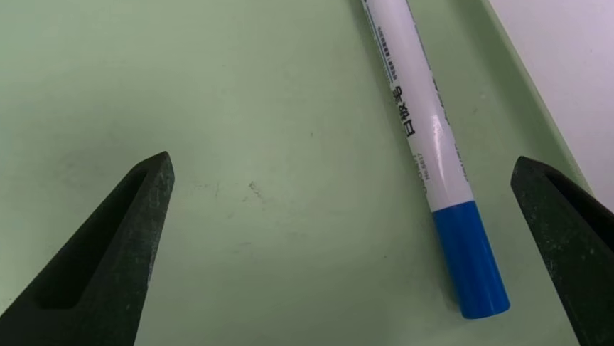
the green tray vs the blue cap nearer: The blue cap.
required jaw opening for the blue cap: 0.6 inches.
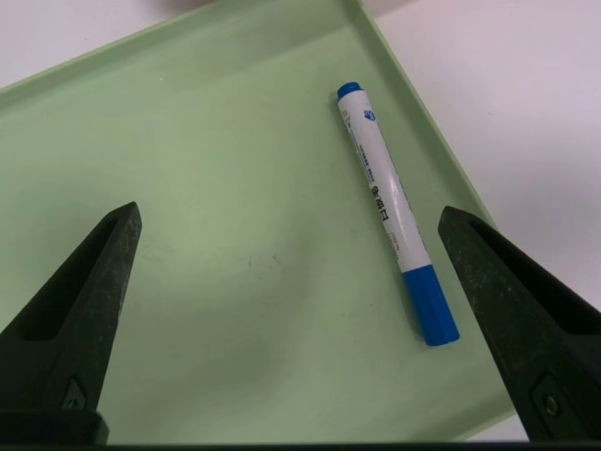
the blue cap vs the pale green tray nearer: The blue cap.
